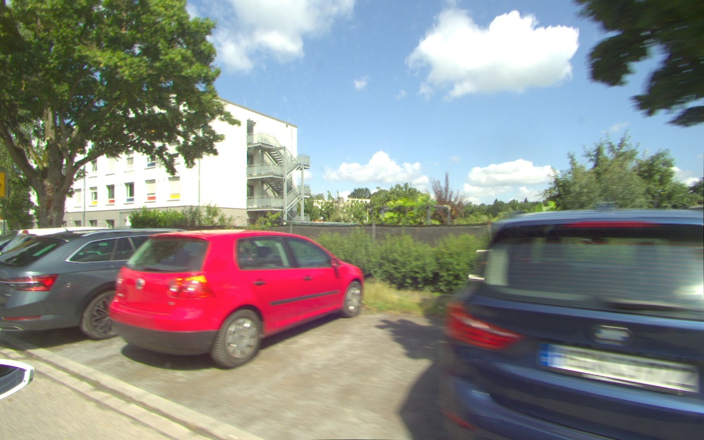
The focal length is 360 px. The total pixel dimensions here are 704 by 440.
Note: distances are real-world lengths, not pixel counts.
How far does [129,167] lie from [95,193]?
23.2ft

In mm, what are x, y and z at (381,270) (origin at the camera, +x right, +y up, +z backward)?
(758, -1093, -9312)

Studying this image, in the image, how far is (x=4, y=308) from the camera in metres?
4.24

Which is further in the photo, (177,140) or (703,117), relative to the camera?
(177,140)

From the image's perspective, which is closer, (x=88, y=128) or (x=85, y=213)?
(x=88, y=128)

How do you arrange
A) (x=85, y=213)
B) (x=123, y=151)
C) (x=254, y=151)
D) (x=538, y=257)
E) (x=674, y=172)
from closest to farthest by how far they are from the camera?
(x=538, y=257) < (x=123, y=151) < (x=674, y=172) < (x=254, y=151) < (x=85, y=213)

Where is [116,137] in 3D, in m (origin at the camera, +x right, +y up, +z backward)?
(-6.91, 2.52, -10.55)

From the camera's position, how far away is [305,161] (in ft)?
117

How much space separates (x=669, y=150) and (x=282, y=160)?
2857 cm

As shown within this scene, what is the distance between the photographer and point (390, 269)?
906 centimetres

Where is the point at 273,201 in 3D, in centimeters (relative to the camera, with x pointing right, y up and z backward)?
(-694, 209, -3164)

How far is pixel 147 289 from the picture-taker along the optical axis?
12.4ft

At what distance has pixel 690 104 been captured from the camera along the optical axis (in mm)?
4121

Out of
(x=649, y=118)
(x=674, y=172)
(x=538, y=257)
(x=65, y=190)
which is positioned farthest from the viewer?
(x=674, y=172)

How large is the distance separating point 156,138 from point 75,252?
795cm

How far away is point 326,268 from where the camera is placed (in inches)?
219

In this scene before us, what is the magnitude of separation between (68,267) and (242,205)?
29.0 m

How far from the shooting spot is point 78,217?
126ft

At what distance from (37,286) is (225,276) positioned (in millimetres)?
2504

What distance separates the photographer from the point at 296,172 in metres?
39.2

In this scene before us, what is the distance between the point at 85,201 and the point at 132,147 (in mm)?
33690

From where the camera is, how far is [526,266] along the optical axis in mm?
2361

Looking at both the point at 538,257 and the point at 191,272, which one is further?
the point at 191,272
